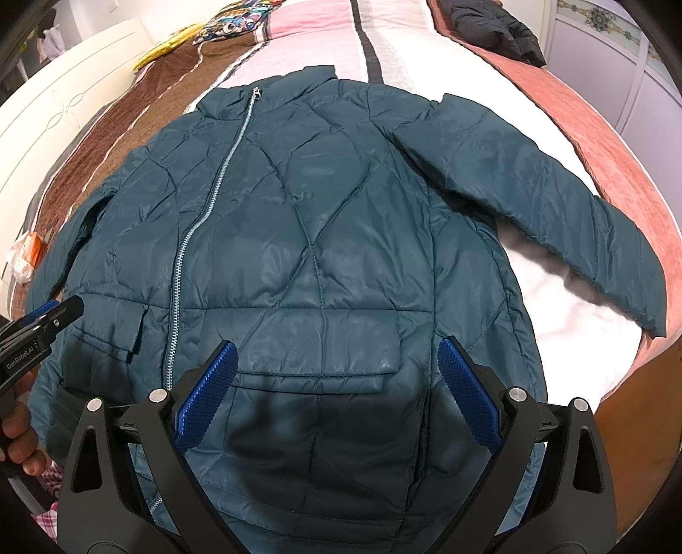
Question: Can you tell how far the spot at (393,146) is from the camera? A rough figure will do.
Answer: 23 cm.

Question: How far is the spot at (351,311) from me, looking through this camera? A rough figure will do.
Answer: Around 16 cm.

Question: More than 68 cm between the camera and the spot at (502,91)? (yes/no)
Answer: No.

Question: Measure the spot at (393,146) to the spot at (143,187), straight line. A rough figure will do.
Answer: Roughly 31 cm.

